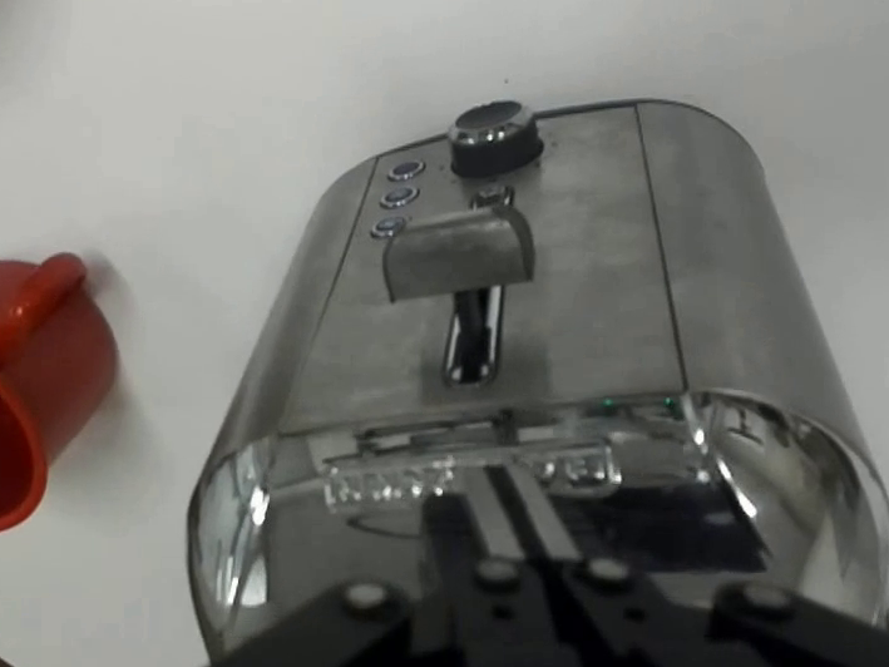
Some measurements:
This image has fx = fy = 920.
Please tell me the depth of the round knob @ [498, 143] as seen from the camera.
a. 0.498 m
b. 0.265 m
b
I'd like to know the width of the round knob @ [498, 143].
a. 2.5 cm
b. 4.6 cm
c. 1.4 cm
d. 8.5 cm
a
